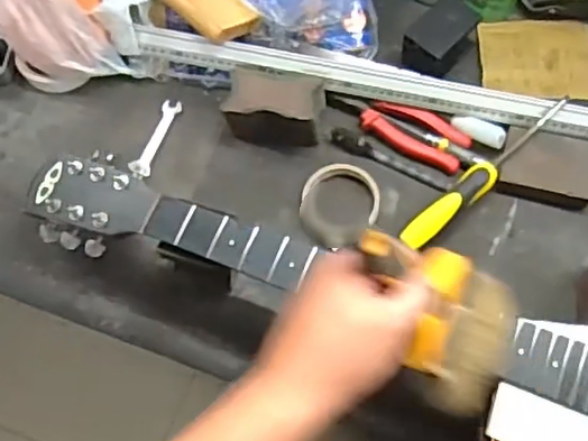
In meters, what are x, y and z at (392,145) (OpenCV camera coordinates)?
(0.113, -0.086, 0.782)

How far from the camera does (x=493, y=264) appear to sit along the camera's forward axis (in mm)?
741

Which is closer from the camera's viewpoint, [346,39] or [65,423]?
[346,39]

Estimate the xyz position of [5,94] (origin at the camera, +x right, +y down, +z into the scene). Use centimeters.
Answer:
(-35.1, -15.4, 86.6)

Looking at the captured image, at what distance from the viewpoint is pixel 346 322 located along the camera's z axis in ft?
1.508

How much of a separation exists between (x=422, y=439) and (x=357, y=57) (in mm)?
853

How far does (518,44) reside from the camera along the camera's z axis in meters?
0.829

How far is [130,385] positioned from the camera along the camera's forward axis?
5.025 feet

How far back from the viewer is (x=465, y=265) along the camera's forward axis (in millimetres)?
560

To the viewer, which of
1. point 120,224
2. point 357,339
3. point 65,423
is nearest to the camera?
point 357,339

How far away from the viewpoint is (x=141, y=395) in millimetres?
1531

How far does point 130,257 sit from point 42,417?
3.062ft

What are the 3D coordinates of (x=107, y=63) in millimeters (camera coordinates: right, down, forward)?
(-217, -184, 819)

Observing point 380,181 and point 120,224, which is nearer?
point 120,224

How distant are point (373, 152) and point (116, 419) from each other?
3.289 feet

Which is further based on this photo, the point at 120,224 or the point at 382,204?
the point at 382,204

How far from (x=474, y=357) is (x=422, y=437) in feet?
2.824

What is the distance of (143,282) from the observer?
773mm

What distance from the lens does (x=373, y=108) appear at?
790 millimetres

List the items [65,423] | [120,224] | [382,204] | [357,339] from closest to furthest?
[357,339]
[120,224]
[382,204]
[65,423]

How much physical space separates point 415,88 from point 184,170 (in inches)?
11.17

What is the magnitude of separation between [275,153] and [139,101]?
0.178 meters

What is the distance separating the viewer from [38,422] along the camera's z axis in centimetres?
154.8
